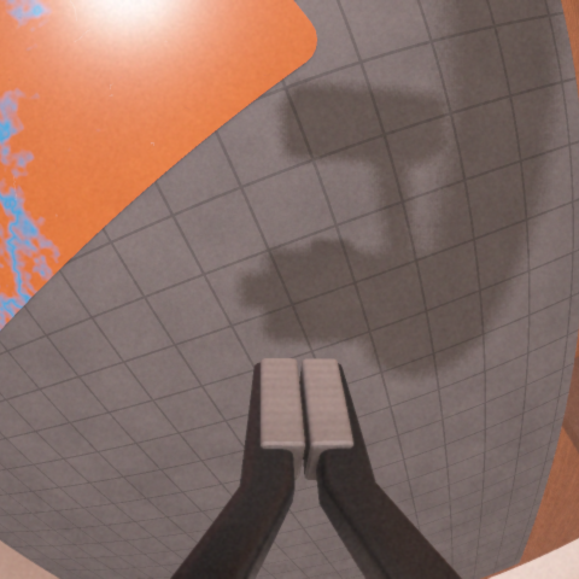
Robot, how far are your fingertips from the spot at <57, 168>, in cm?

~14.3 cm

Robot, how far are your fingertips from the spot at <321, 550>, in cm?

~36.7 cm

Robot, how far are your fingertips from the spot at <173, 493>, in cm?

~26.1 cm

